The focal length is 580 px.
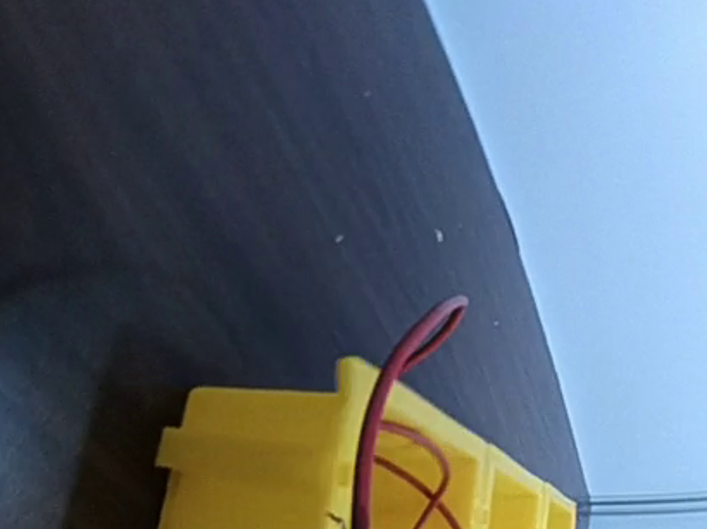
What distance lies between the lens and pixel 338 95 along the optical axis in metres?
0.331

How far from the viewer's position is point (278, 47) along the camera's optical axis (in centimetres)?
28.6

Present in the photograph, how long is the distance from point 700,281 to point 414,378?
0.447 meters

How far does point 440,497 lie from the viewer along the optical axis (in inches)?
9.18

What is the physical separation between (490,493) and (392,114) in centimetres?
25.8

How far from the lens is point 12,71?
15.7cm

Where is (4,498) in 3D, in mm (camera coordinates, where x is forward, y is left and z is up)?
(139, 102, -69)

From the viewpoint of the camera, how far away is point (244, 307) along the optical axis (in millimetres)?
242

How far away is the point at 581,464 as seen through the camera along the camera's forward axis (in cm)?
90.3

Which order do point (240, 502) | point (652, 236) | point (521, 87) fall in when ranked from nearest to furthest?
point (240, 502) < point (521, 87) < point (652, 236)

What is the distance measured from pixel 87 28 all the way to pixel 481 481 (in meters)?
0.244

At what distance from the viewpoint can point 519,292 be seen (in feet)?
2.017

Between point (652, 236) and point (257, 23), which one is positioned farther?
point (652, 236)

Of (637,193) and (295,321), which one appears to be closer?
(295,321)

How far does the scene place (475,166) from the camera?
0.536m

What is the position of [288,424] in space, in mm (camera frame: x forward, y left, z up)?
(166, 19, -47)

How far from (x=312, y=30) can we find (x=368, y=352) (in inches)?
7.40

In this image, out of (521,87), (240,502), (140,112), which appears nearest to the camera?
(240,502)

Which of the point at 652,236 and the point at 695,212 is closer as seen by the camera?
the point at 695,212

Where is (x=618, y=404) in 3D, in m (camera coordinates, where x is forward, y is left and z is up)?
(0.782, -0.391, -0.207)

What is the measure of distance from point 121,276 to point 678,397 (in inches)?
31.42

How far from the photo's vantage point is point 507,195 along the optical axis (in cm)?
62.5

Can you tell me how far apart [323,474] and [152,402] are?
0.253ft
